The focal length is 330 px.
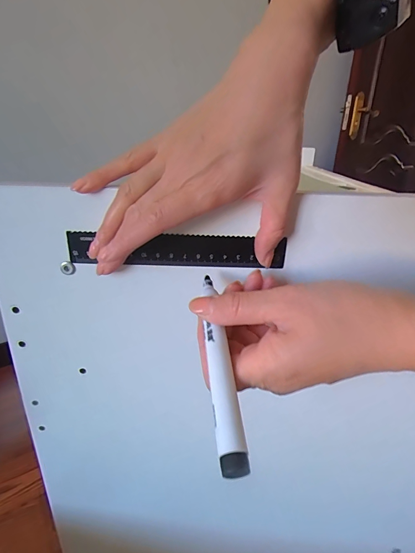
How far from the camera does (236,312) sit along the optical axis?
189 millimetres

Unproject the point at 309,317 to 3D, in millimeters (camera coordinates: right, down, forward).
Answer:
(52, 21, 170)

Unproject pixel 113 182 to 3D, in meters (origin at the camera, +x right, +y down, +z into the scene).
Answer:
(-0.064, -0.064, 0.226)

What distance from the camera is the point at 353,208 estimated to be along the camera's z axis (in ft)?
0.775

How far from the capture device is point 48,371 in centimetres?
29.0

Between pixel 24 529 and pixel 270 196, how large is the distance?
0.921 m

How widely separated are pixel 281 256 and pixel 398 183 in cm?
215.6

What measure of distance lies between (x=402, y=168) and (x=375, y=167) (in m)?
0.268

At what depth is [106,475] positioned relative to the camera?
357 millimetres

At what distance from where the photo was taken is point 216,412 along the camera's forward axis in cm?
16.5

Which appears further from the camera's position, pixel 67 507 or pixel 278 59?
pixel 67 507

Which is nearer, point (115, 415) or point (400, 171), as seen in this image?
point (115, 415)

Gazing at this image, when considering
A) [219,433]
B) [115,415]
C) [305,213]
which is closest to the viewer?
[219,433]

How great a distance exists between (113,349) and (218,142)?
0.671 ft

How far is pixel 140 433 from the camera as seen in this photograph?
1.186ft

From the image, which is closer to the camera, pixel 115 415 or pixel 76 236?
pixel 76 236

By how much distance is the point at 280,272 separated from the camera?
0.830 feet

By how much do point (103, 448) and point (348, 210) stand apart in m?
0.328

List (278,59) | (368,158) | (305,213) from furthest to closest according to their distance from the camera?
(368,158), (305,213), (278,59)

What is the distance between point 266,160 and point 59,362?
238 millimetres

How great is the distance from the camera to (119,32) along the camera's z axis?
22.0 centimetres

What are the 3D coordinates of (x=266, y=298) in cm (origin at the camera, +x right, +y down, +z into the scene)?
(3.3, 1.2, 18.1)

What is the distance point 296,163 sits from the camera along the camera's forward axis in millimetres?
208
